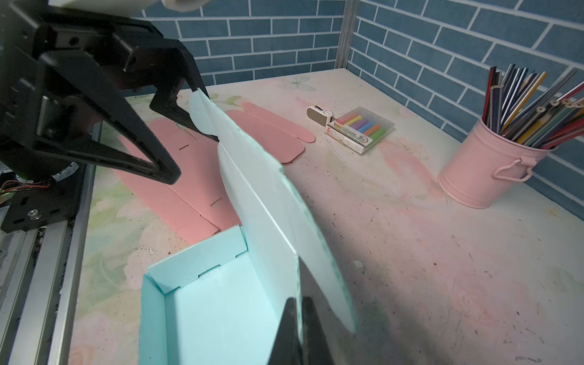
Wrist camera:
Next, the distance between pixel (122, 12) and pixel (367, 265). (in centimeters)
Looks like 32.8cm.
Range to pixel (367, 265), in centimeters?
Looks like 27.3cm.
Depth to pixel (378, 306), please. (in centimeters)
About 24.2cm.
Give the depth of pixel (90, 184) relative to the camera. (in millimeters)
Depth: 324mm.
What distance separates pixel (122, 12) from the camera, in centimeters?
Pixel (122, 12) sits about 14.7cm away.
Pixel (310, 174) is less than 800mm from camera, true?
yes
